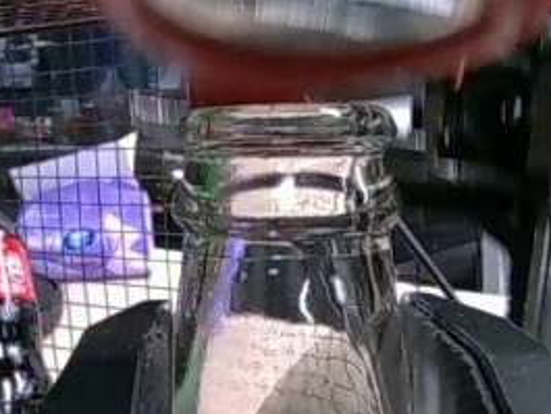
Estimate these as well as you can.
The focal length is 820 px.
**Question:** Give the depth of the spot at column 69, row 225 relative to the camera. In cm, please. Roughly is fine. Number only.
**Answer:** 70

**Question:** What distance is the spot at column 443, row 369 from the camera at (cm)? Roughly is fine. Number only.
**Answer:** 8

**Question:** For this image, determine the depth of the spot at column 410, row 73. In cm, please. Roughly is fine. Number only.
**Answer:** 10

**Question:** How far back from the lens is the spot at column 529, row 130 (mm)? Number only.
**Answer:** 154

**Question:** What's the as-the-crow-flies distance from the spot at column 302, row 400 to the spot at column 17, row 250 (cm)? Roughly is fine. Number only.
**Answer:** 33

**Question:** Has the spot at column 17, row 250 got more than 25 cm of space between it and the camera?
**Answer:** Yes.

